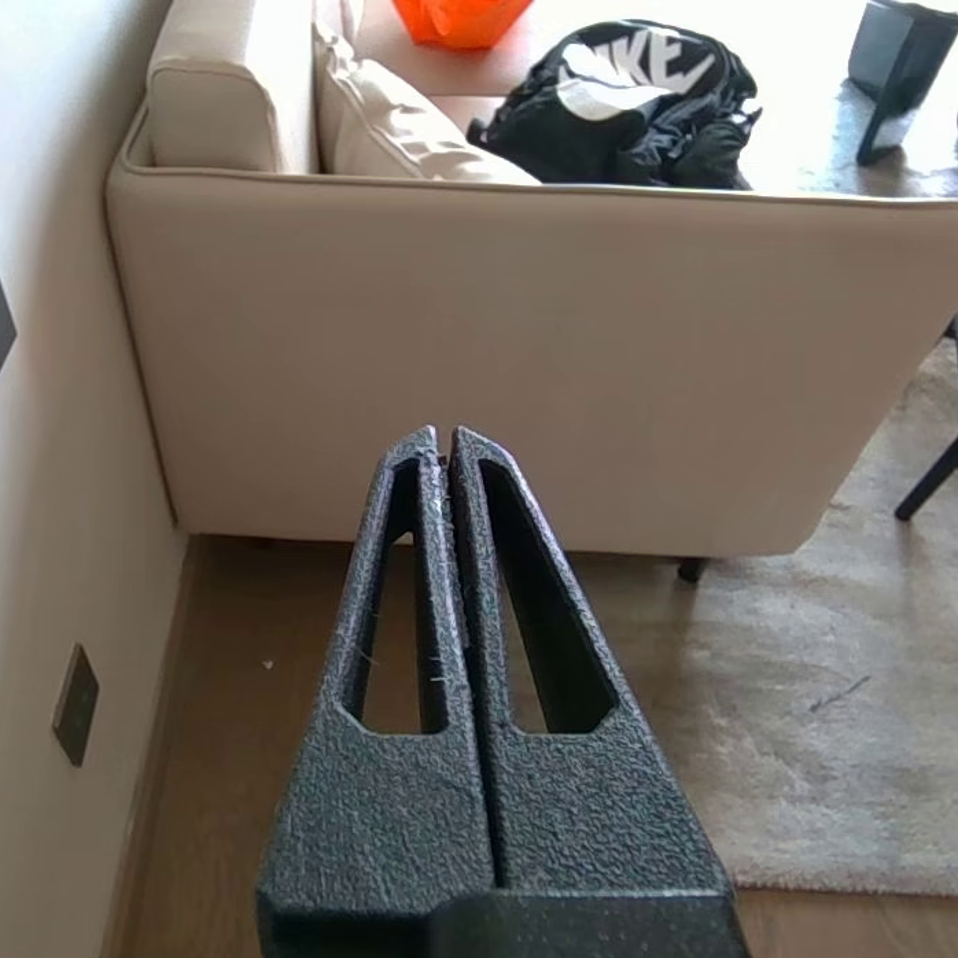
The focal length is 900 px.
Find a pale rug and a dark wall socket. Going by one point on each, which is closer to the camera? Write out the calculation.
Pale rug: at (949, 711), depth ≈ 121.8 cm
Dark wall socket: at (76, 708), depth ≈ 80.1 cm
Depths: 80.1 < 121.8
Closer to the camera: dark wall socket
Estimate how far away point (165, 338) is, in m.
0.931
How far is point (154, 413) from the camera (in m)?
1.018
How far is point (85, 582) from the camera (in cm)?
82.0
